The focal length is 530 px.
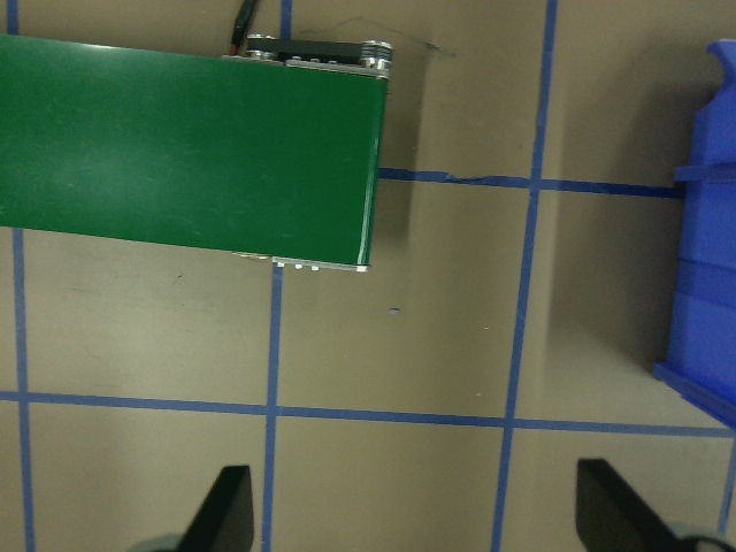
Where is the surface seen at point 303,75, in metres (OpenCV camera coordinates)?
(-0.056, -0.155, 0.416)

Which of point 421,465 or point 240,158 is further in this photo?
point 421,465

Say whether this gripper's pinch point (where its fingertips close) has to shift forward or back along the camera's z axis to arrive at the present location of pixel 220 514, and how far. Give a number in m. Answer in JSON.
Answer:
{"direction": "back", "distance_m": 0.042}

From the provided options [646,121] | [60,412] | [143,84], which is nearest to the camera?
[143,84]

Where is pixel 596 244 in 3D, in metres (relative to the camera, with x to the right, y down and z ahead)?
(0.213, -0.027, 0.512)

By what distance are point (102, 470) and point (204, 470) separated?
0.337 feet

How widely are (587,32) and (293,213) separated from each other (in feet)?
1.02

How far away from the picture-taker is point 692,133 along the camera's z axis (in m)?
0.49

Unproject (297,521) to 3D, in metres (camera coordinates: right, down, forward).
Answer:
(-0.081, 0.259, 0.552)

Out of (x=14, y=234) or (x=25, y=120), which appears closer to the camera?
(x=25, y=120)

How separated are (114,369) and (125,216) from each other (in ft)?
0.57

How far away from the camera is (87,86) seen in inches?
16.43

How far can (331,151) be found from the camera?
429mm

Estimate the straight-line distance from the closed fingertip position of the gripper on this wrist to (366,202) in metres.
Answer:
0.30

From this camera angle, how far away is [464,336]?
1.721 ft

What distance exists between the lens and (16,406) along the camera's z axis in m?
0.53

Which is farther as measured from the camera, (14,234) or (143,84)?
(14,234)

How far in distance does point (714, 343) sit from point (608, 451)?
6.46 inches

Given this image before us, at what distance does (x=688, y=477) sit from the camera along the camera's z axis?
55.3 centimetres

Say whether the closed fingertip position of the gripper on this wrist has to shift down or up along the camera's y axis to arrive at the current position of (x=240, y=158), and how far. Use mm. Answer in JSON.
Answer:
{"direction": "up", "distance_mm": 152}

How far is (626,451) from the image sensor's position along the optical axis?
0.55 metres

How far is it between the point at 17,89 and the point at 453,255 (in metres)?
0.39

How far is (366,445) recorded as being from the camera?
54.1cm

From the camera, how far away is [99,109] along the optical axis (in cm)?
42.1

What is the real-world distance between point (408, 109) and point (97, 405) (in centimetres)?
41.9

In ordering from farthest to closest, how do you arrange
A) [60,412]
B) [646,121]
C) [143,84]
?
[60,412] > [646,121] > [143,84]

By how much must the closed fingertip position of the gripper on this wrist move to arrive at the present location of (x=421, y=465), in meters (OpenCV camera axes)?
(0.037, 0.138, 0.385)
